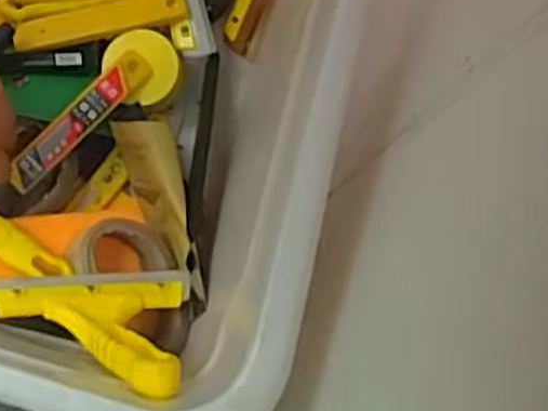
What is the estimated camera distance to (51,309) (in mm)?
530

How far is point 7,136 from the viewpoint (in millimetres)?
542

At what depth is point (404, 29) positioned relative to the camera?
53.1cm

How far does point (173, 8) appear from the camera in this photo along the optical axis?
0.646 metres

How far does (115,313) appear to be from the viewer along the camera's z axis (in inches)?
21.36

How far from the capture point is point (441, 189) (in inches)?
14.99

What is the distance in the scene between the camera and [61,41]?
2.041 feet
